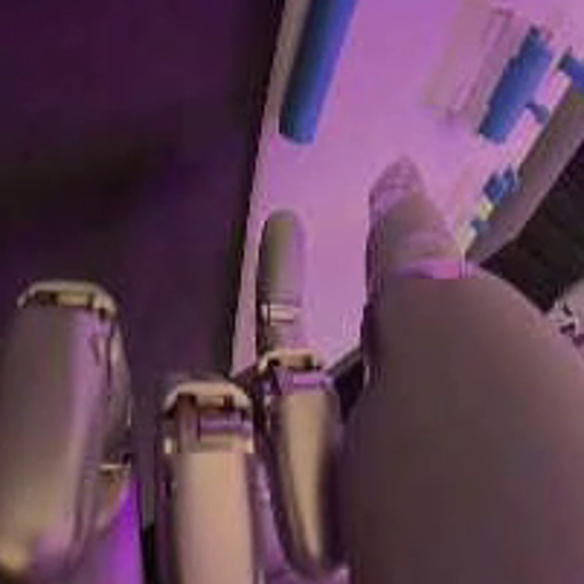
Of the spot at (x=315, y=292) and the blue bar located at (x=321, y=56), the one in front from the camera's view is the blue bar located at (x=321, y=56).
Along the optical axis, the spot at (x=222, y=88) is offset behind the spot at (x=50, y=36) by 5 cm.
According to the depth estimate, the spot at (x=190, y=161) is 14 cm from the camera.
